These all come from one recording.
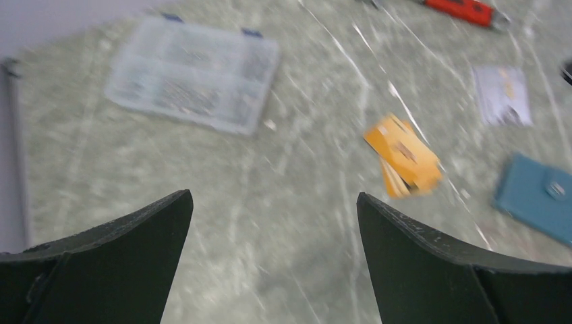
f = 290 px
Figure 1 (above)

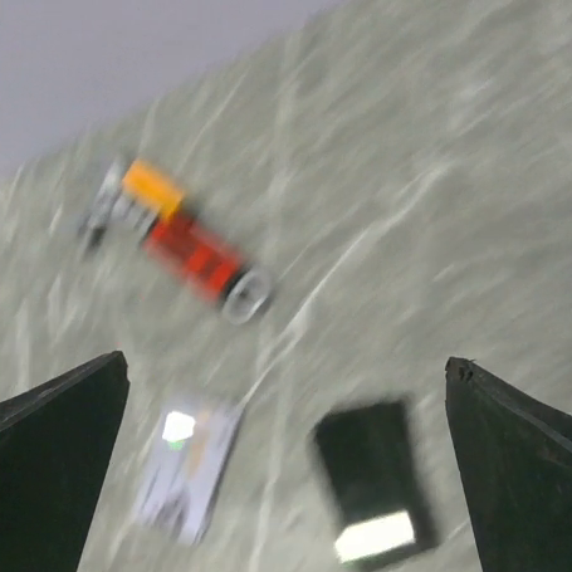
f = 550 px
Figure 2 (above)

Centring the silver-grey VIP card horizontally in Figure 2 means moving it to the right.
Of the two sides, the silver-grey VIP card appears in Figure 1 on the right.
